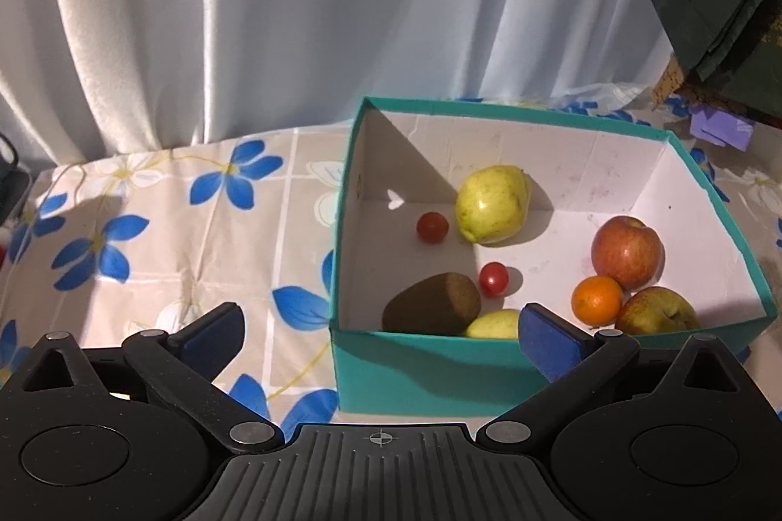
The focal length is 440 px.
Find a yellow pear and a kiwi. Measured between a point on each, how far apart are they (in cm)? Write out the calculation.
Yellow pear: at (492, 202), depth ~ 33.3 cm
Kiwi: at (431, 312), depth ~ 27.8 cm
Gap in the image plane ~ 9.0 cm
Depth gap = 33.3 - 27.8 = 5.5 cm
Straight-line distance = sqrt(gap in the image plane**2 + depth gap**2) = sqrt(9.0**2 + 5.5**2) = 10.5 cm
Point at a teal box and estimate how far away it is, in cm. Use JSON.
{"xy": [425, 370], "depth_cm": 20.2}
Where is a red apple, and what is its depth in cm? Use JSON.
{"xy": [627, 251], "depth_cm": 30.3}
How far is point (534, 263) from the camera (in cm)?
35.3
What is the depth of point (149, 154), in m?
0.439
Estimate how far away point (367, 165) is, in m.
0.375
